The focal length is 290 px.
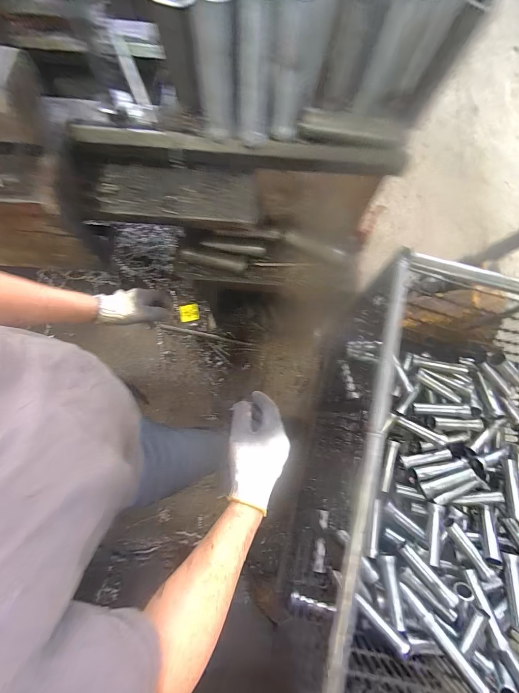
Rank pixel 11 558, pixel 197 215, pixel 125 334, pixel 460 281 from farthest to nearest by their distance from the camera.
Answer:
pixel 125 334 > pixel 460 281 > pixel 197 215 > pixel 11 558

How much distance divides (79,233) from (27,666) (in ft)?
1.968

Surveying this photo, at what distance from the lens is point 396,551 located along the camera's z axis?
0.948 m

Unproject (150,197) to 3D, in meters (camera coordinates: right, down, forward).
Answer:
(-0.225, -0.307, 0.591)

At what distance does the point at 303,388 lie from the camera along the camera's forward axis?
130.4cm

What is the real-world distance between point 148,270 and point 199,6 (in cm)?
104.1

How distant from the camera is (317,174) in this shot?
62.3cm

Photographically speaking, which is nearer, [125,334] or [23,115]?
[23,115]

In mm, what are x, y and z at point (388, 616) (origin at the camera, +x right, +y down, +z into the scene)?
(406, 849, 899)

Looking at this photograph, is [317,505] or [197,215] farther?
[317,505]

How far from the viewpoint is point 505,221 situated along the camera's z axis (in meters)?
1.479

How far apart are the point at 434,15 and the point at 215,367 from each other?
114.0 cm

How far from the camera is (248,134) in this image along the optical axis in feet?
1.650

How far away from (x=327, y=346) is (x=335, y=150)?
82.1 centimetres

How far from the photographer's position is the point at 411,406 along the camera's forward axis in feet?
3.610

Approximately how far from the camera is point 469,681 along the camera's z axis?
774mm

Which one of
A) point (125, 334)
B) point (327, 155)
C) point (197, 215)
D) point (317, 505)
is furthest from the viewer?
point (125, 334)

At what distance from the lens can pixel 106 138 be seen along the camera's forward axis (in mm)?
526

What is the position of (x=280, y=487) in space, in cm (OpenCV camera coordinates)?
(8.3, 55.0, 111.7)

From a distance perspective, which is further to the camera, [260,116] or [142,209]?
[142,209]

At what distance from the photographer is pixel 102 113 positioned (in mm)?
525

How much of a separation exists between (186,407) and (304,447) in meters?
0.534

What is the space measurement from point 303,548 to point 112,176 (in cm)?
118.6
